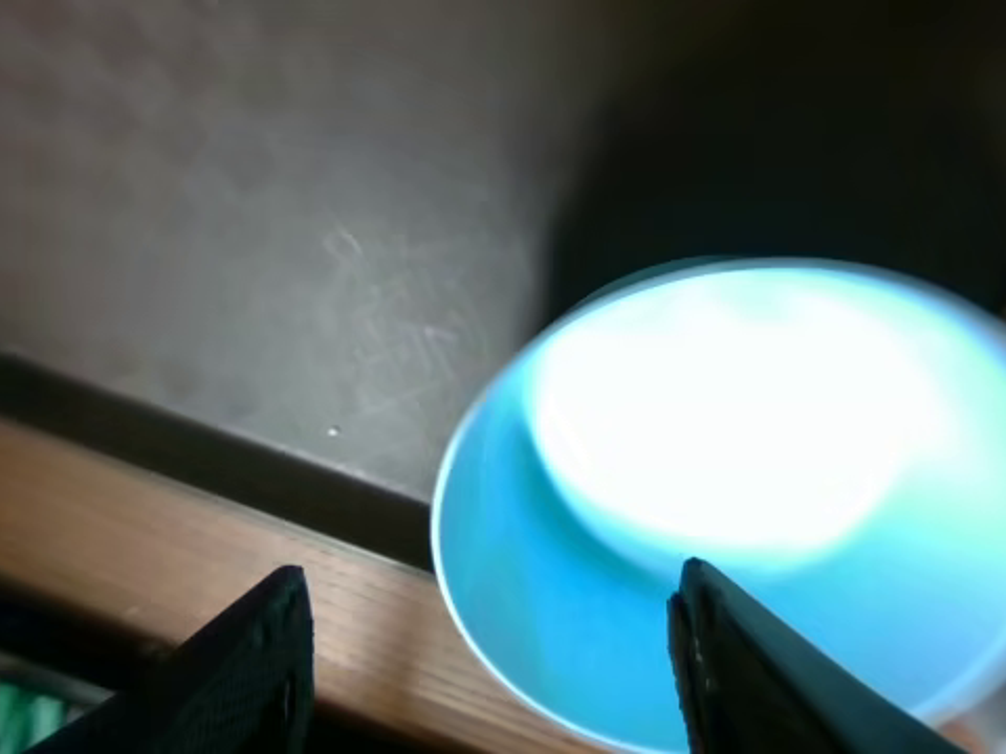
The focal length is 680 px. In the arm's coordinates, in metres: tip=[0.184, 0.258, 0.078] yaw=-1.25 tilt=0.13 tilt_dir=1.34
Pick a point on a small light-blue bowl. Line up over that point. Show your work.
Small light-blue bowl: at (931, 606)
Going straight down, the gripper lands at: (518, 395)
Gap right in the image ~ 0.095 m
Gap up in the image ~ -0.035 m
Image right, in the arm's axes = (cos(yaw), sin(yaw)) = (cos(-1.25), sin(-1.25)) = (0.315, -0.949)
Image up, in the arm's axes = (-sin(yaw), cos(yaw)) = (0.949, 0.315)
Move = gap right * image right + gap up * image up = 0.095 * (0.315, -0.949) + (-0.035) * (0.949, 0.315) = (-0.003, -0.101) m
Target = tip + move = (0.184, 0.258) + (-0.003, -0.101) = (0.181, 0.157) m
Length of the move = sqrt((-0.003)**2 + (-0.101)**2) = 0.101 m
Lined up to begin with (within 0.02 m)? 0.101 >= 0.02, so no
